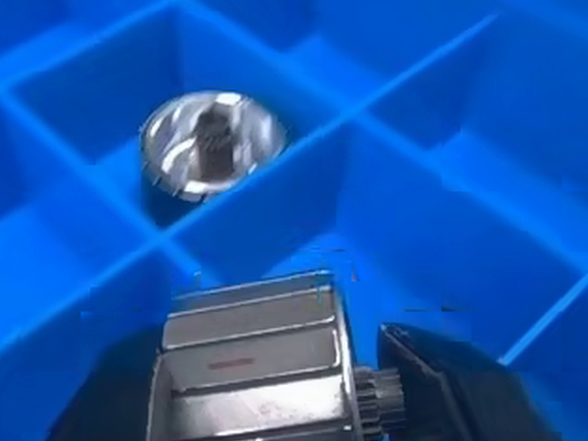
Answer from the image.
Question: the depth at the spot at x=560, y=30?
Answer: about 17.1 centimeters

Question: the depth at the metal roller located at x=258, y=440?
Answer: about 8.1 centimeters

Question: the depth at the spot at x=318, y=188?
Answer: about 16.3 centimeters

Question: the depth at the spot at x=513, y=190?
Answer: about 18.9 centimeters

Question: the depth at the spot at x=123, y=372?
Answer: about 7.9 centimeters

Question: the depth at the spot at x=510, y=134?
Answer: about 19.2 centimeters

